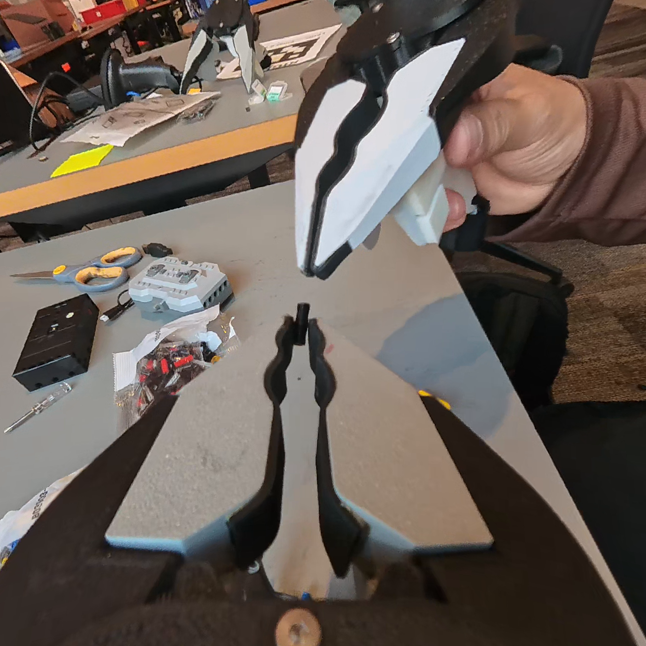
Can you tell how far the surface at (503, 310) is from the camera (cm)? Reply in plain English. The surface at (503, 310) appears at a camera distance of 70.3 centimetres.
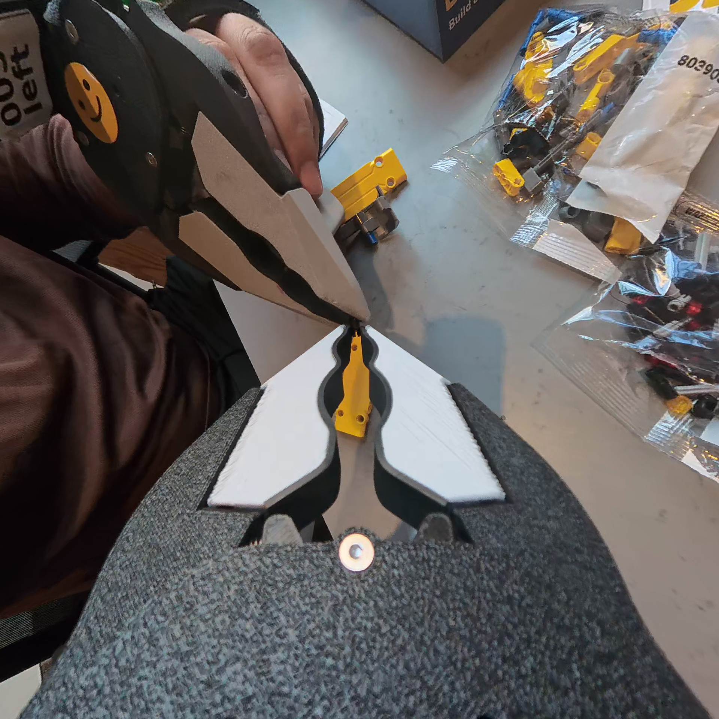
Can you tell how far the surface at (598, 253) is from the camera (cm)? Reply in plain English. The surface at (598, 253) appears at a camera distance of 16.5 centimetres.
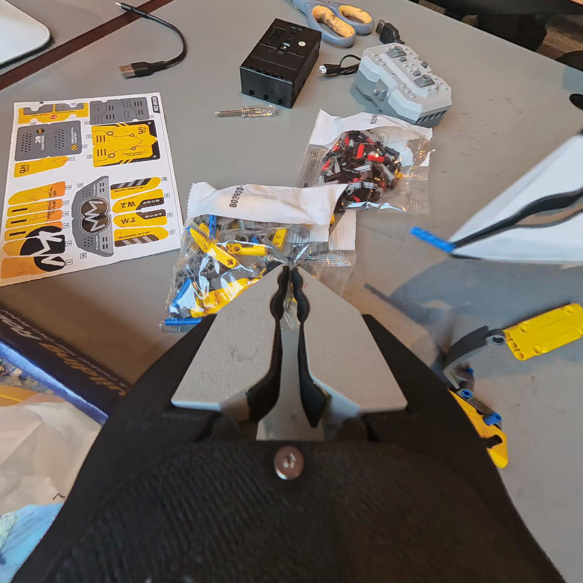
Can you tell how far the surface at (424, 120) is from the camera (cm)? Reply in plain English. The surface at (424, 120) appears at a camera distance of 24.5 centimetres.
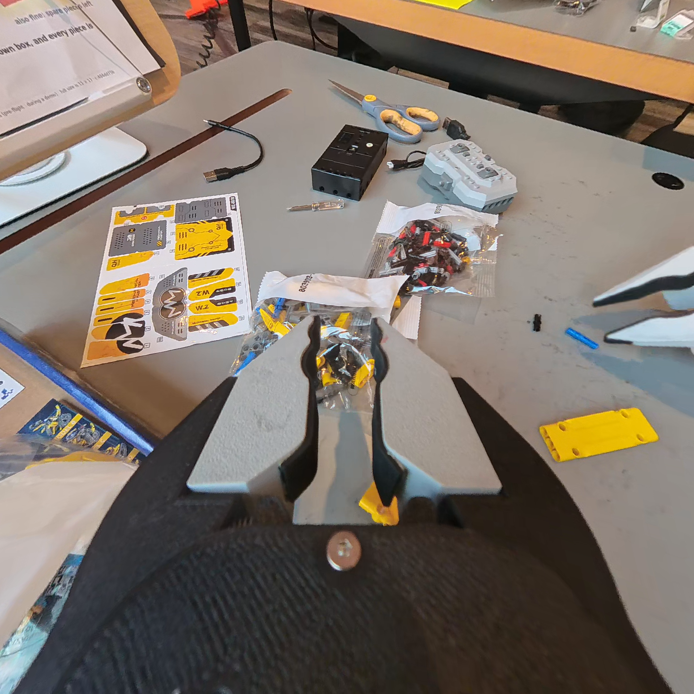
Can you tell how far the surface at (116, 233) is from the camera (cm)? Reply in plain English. The surface at (116, 233) appears at a camera distance of 29.0 centimetres.
